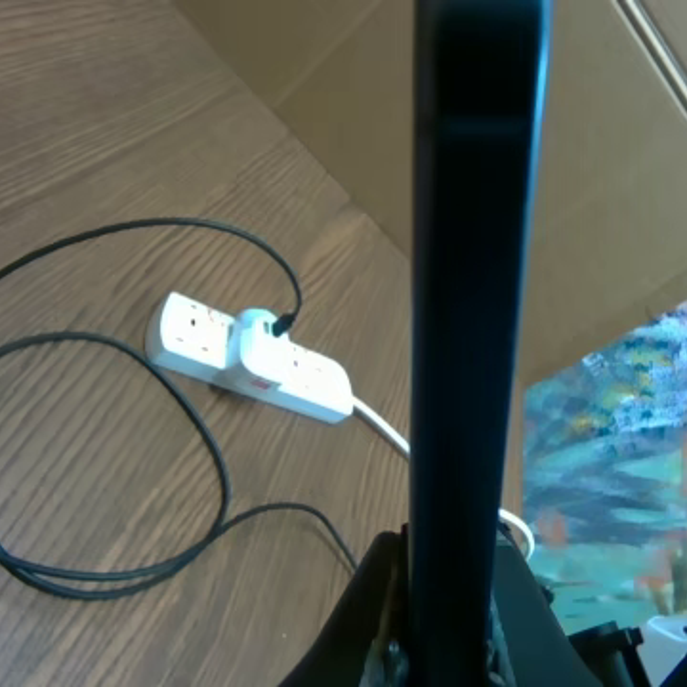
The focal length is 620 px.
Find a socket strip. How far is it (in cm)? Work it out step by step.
Pixel: (201, 344)
Opposite edges: (241, 394), (268, 314)
Size in the image = √((268 - 241)² + (394 - 314)²) = 84 px
Actual size ≈ 7.0 cm
Depth = focal length × actual size / size in the image = 620 × 7.0 / 84 = 51.7 cm
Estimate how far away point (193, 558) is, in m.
0.429
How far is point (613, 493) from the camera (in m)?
1.205
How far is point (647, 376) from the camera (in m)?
1.054
